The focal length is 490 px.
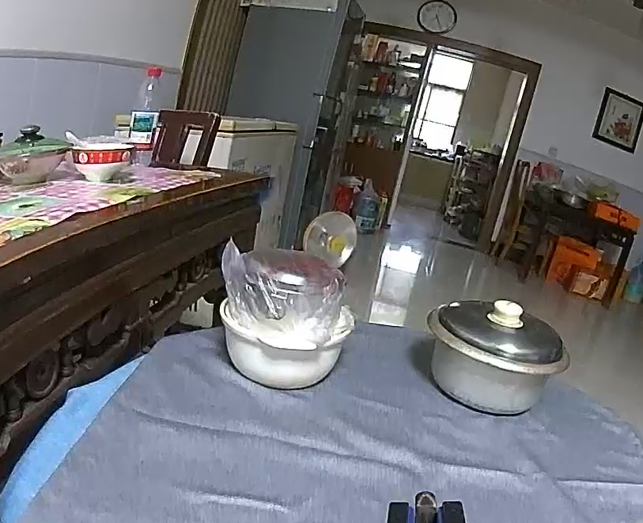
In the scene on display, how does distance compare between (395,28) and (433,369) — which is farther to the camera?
(395,28)

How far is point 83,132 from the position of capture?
5.951 ft

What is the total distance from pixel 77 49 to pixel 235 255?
1.572 meters

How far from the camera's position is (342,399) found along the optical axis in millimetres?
617

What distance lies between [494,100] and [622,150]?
138.9 centimetres

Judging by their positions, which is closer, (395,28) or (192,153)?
(192,153)

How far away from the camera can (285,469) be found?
0.471m

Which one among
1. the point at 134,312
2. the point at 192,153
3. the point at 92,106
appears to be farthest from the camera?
the point at 92,106

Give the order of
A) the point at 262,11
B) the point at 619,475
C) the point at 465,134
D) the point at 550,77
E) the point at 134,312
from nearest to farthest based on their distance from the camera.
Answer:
the point at 619,475, the point at 134,312, the point at 262,11, the point at 550,77, the point at 465,134

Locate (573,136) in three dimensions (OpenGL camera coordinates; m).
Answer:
(2.381, 1.378, -4.277)

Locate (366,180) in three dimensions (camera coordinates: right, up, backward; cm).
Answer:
(40.7, 78.1, -462.8)

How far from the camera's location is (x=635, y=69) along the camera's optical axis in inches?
154.79

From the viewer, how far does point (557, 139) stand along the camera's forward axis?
14.213ft

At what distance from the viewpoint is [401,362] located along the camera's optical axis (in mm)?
746

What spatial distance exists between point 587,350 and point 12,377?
9.725 ft

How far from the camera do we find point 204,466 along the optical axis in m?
0.458

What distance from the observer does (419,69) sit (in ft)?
15.125

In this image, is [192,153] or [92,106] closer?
[192,153]

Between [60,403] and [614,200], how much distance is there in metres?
4.901

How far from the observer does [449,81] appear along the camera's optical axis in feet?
15.375

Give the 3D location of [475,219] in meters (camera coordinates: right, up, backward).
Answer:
(1.599, 0.484, -4.978)

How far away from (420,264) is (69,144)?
3.179 meters

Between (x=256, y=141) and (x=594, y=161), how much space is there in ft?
12.106
